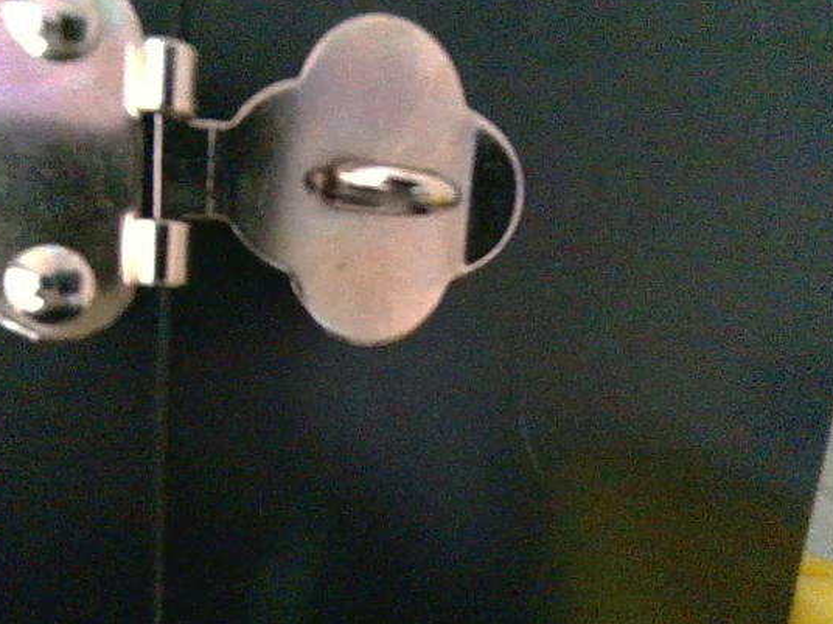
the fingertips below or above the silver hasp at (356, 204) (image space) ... Below.
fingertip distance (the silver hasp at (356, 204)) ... 6 cm.
